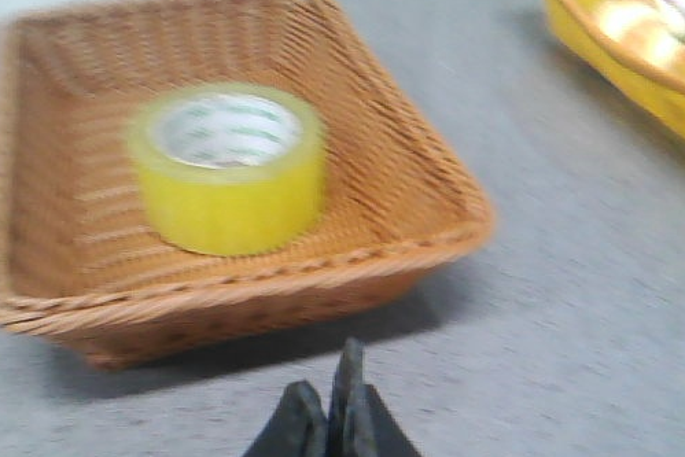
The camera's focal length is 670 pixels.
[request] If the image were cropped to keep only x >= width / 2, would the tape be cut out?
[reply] yes
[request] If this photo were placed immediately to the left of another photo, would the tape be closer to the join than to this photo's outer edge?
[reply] no
